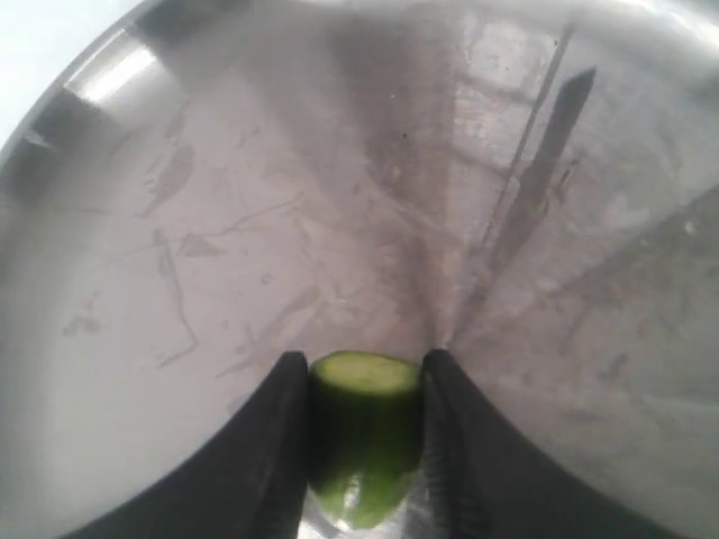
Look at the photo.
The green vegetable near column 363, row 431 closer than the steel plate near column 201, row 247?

Yes.

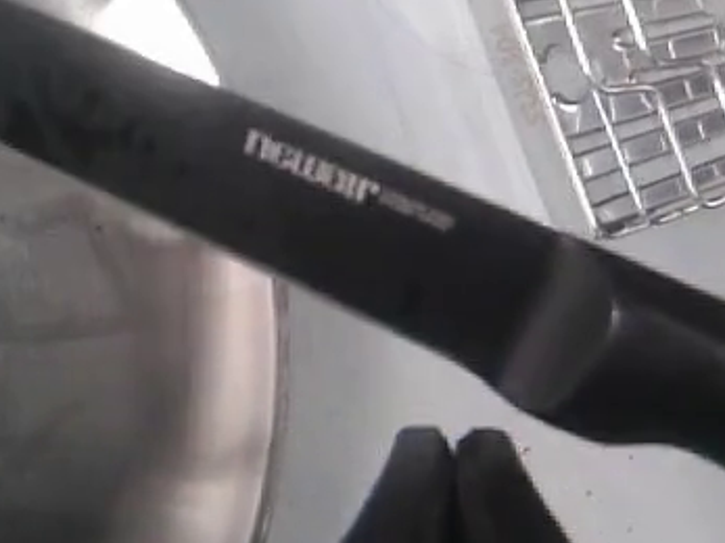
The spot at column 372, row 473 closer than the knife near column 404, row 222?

No.

